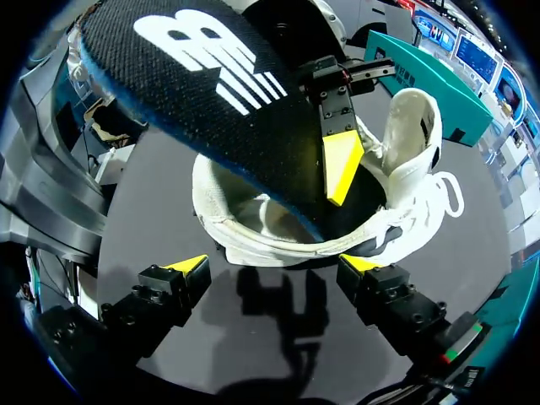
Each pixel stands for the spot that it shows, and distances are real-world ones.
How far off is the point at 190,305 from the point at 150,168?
274mm

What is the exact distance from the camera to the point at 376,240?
12.3 cm

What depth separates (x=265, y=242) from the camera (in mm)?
113

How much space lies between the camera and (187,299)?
0.074m

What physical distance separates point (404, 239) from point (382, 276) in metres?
0.110

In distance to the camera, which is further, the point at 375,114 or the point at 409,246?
the point at 375,114

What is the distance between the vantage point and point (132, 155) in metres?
0.283

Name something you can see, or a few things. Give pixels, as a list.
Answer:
- insole (195, 75)
- shoe (278, 227)

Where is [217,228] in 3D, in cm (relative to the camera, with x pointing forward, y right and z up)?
(11.0, -3.6, -2.2)

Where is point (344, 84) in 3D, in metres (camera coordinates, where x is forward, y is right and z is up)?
(0.103, 0.050, 0.078)

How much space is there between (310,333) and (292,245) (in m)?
0.125

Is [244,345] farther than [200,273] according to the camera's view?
Yes

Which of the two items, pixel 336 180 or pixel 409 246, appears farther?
pixel 409 246

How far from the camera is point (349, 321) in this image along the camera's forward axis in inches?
5.83

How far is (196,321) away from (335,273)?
170mm

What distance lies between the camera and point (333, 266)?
180mm

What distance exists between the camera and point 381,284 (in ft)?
0.199

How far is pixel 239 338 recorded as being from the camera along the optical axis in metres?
0.146
